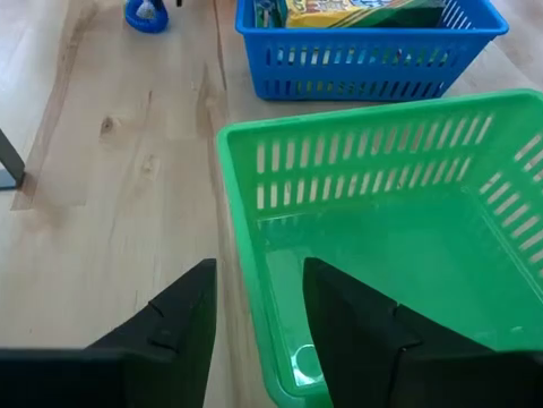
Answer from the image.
### How far forward until the jaws are level with the green basket @ <406, 228>? (Unit: inches) Use a full sentence.
The gripper's remaining advance to be level with the green basket @ <406, 228> is 3.0 inches.

### Are you pointing at the green basket @ <406, 228> closely enough that the miss is under 2 inches? (Y/N)
N

